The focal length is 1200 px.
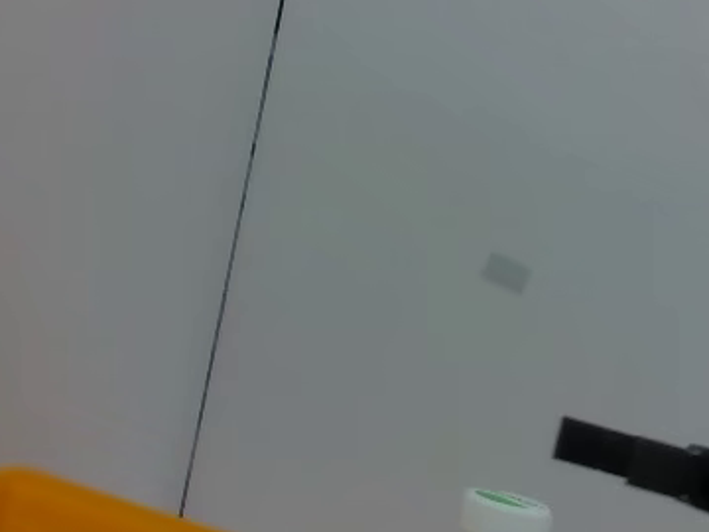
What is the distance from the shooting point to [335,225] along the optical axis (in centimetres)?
84.9

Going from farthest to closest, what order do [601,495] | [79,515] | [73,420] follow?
[601,495]
[73,420]
[79,515]

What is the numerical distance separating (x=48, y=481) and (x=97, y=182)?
0.185 m

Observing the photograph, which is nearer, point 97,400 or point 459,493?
point 97,400

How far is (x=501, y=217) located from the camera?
82.3 centimetres

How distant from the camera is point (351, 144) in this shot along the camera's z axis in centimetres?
84.7

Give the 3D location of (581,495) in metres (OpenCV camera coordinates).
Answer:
(0.149, 0.151, 0.805)

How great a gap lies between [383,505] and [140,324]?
8.52 inches

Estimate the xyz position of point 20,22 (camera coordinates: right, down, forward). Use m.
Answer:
(-0.161, -0.117, 0.570)

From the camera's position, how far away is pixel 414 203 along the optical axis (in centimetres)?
83.7

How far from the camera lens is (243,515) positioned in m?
0.858

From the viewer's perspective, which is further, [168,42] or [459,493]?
[459,493]

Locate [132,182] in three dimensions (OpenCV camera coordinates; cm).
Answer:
(-13.2, -5.0, 70.6)

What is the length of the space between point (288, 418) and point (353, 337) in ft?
0.245

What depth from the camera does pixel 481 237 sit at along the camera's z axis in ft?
2.711

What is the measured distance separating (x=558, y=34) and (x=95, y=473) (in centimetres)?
41.9

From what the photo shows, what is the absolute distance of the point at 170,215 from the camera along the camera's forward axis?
764 millimetres

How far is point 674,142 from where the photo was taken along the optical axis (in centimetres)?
79.8

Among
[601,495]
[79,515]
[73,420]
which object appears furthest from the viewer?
[601,495]

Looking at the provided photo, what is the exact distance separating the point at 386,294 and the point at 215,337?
13.1cm

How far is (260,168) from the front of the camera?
86.2 centimetres

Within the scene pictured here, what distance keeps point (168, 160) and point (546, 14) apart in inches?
10.88
